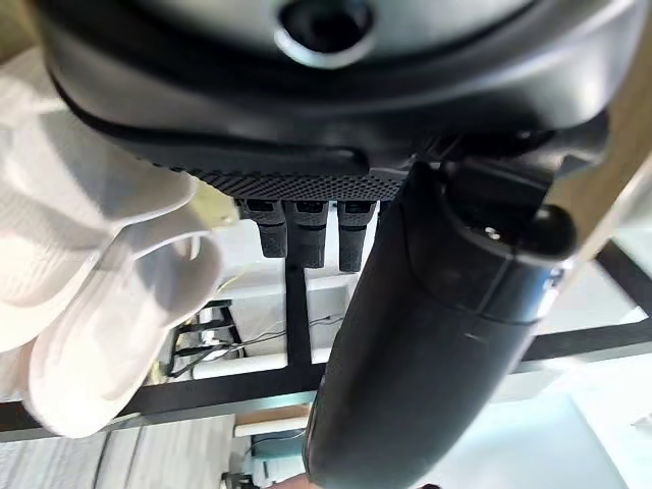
Input: For this image, is the spot at pixel (x=310, y=210) less than 0.08 m away from the camera? Yes or no?
Output: No.
Input: What's the distance between the spot at pixel (x=319, y=396) and the spot at pixel (x=70, y=472) (meters)? Number only.
Output: 0.667
Input: From the camera, how far is the spot at pixel (x=89, y=432) (meters)? Number only.
Output: 0.176
Input: Depth reading at the spot at pixel (x=16, y=310) (meters)? Number only.
Output: 0.144
Input: What depth would a depth sensor at the camera report for the spot at pixel (x=70, y=472) (meters)? Number only.
Output: 0.481
Input: Depth reading at the spot at pixel (x=467, y=184) (meters)? Number only.
Output: 0.051
Input: The spot at pixel (x=349, y=397) — depth (meters)? Number only.
Output: 0.062
Input: Quick one: depth of the spot at pixel (x=319, y=396) (meters)? Number only.
Output: 0.072
